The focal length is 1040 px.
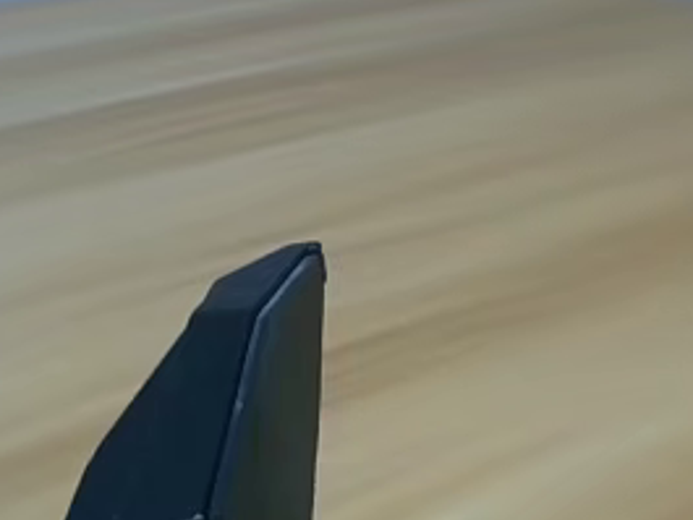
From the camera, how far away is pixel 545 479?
1.329ft

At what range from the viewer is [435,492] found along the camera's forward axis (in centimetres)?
40.3

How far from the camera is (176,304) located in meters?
0.506

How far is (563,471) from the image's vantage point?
16.03 inches

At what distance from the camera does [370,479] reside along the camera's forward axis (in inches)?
16.17

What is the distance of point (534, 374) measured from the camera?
1.500ft

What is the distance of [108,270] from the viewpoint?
53.2cm

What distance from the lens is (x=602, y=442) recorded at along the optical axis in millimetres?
420
